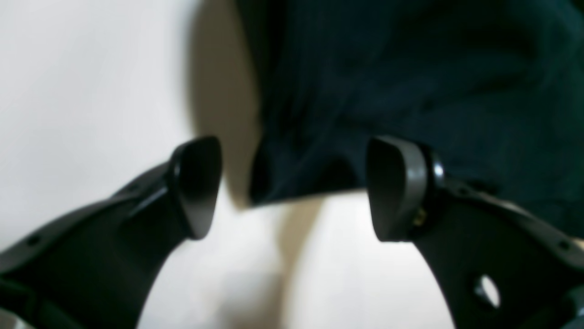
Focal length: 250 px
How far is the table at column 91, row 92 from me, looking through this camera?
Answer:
0.100 m
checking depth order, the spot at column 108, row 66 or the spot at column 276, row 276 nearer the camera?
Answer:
the spot at column 108, row 66
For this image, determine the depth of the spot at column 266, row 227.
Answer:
0.140 m
